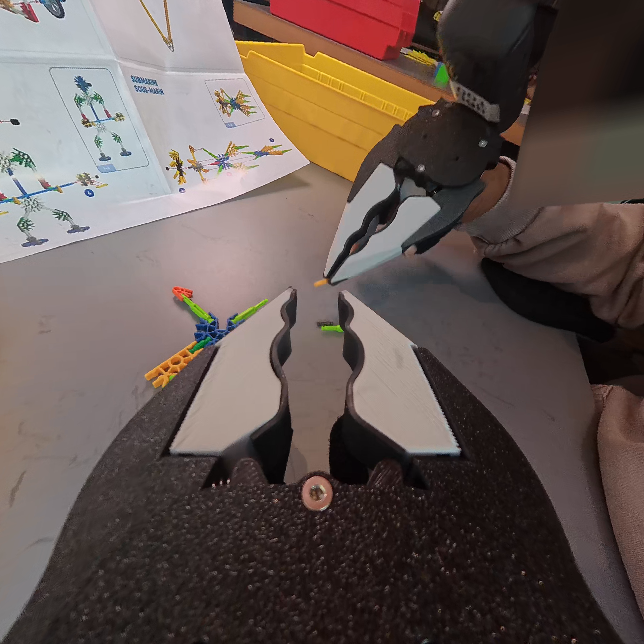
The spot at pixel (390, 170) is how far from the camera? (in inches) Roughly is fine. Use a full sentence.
In camera coordinates, the spot at pixel (390, 170) has a depth of 9 in.

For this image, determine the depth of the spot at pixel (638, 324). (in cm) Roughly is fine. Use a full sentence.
In this image, the depth of the spot at pixel (638, 324) is roughly 31 cm.

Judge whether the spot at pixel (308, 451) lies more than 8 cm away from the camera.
yes

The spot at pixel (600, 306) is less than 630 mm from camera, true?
yes

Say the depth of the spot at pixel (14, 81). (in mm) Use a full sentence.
Relative to the camera, the spot at pixel (14, 81) sits at a depth of 200 mm.

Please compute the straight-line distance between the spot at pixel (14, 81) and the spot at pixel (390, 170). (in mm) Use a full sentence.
The spot at pixel (14, 81) and the spot at pixel (390, 170) are 289 mm apart.

